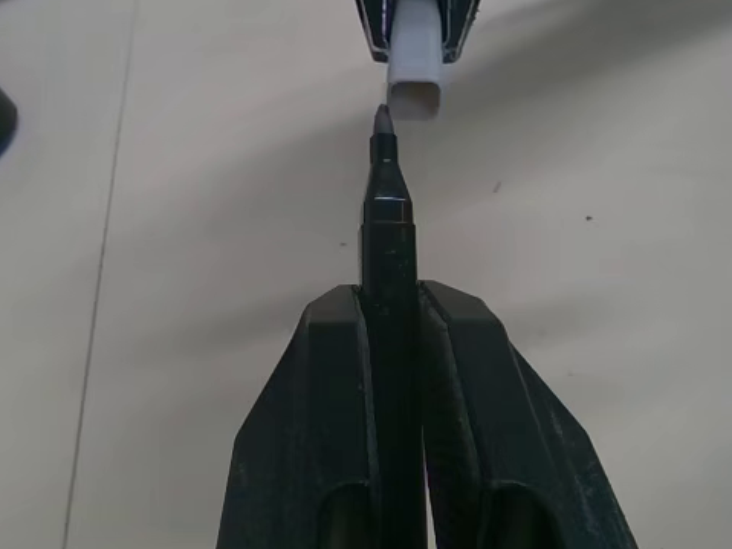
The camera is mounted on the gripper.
Operator: Range to the cap @ 419,57? (in cm)
Robot: 11.4 centimetres
Operator: What distance separates the marker @ 387,216 from the camera? (in cm)
Robot: 9.8 centimetres
Operator: Does point 494,412 lie farther from the camera than point 631,83? True or false?
Robot: false
Operator: I'm wondering how far the marker @ 387,216 is from point 101,228. (in cm)
Robot: 26.3 centimetres
Operator: At what distance from the camera does point 340,331 appear? (in cm)
Robot: 7.8 centimetres
Operator: What distance is point 66,506 from the camera at? (in cm)
Robot: 23.4 centimetres
